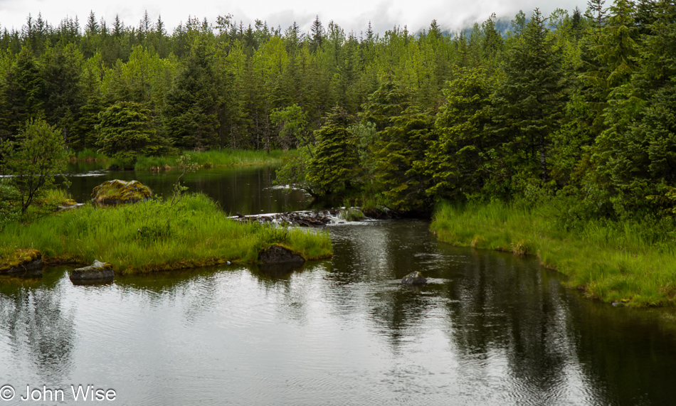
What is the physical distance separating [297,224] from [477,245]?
10054mm

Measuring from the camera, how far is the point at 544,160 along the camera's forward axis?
2597cm

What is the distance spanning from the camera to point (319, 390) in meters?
9.82

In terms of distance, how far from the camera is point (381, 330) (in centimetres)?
1286

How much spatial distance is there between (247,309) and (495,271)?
9367 millimetres

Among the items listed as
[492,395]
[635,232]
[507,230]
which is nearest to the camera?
[492,395]

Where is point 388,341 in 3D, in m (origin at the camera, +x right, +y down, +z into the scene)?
(1.22, 3.33, 12.13)

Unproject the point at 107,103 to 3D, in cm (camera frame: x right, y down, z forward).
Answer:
(-3537, -1526, 7744)

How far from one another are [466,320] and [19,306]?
12.6m

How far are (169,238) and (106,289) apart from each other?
3913 mm

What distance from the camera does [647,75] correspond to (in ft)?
58.5

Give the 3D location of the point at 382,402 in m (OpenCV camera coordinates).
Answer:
(0.82, 3.66, 9.28)

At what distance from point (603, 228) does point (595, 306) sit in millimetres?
5710

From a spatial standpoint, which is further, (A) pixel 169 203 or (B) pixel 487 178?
(B) pixel 487 178

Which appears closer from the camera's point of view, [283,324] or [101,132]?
[283,324]

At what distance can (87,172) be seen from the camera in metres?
60.2

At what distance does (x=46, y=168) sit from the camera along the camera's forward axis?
20.6 metres

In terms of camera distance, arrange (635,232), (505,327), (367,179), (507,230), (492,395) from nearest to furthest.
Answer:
(492,395) < (505,327) < (635,232) < (507,230) < (367,179)

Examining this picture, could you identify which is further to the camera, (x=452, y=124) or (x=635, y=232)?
(x=452, y=124)

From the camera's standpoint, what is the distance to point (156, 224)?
20391 mm

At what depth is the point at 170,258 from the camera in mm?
18953

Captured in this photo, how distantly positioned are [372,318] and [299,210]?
20938 mm

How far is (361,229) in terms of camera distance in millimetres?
28109
